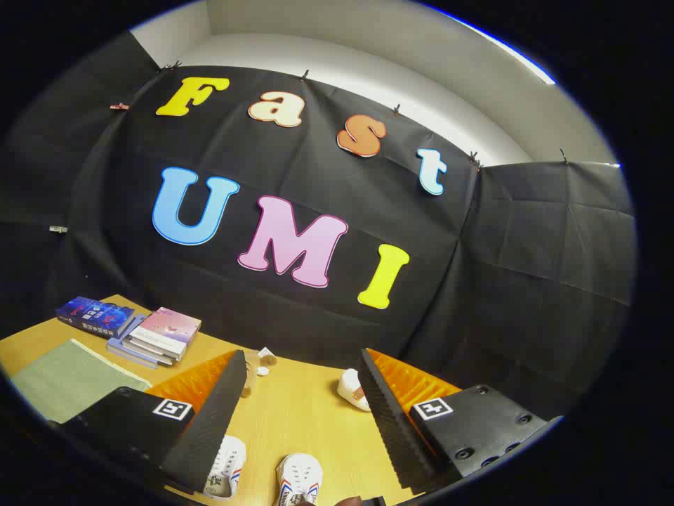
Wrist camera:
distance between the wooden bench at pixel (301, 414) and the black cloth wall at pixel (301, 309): 49 centimetres.
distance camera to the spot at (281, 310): 87 centimetres.
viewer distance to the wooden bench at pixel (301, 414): 46 centimetres.
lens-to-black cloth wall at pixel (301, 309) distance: 89 centimetres.
